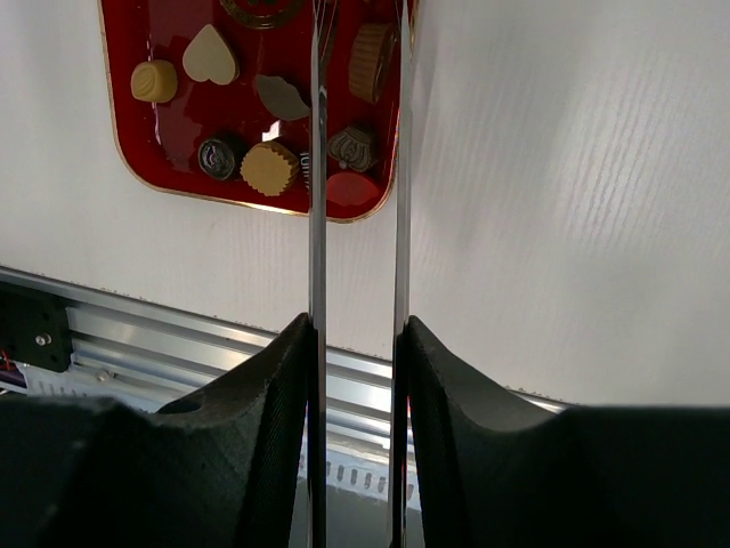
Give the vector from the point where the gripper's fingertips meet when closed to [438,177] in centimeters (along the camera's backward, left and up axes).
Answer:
(-9.7, -4.2, 7.1)

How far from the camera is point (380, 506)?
1.170 feet

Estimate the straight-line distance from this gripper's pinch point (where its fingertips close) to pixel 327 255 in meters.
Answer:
0.136

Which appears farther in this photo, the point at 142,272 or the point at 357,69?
the point at 142,272

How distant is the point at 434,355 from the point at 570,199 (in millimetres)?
170

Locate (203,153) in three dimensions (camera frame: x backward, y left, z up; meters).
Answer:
(-0.255, 0.094, 0.069)

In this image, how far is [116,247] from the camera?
313 mm

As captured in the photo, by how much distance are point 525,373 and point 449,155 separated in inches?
5.70

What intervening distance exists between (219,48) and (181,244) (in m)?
0.130

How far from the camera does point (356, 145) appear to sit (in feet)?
0.765

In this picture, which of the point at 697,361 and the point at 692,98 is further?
the point at 697,361

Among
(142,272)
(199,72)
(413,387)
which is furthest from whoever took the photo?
(142,272)

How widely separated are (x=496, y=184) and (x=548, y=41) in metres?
0.071

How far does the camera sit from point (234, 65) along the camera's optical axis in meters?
0.232

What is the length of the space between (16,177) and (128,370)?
16.2 cm

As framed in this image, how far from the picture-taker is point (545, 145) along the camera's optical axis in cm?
22.8

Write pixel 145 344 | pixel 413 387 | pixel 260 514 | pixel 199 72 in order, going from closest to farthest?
pixel 260 514
pixel 413 387
pixel 199 72
pixel 145 344

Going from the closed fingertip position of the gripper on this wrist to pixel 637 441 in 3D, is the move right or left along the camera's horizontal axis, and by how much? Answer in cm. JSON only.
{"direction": "right", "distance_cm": 2.3}

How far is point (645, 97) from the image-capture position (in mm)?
211

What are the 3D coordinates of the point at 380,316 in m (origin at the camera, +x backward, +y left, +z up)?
(-0.289, -0.009, -0.028)

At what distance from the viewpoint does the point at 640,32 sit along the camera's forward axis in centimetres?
20.1

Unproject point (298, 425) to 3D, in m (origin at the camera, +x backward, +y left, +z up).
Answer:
(-0.104, 0.016, -0.035)

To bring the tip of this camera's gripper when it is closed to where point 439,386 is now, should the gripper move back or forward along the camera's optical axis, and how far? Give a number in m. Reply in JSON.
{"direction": "back", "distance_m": 0.061}

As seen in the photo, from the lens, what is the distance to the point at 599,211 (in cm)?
23.5

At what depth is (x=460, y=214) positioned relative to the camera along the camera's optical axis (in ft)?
0.826

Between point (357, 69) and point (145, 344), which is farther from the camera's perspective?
point (145, 344)

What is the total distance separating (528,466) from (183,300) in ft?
1.027
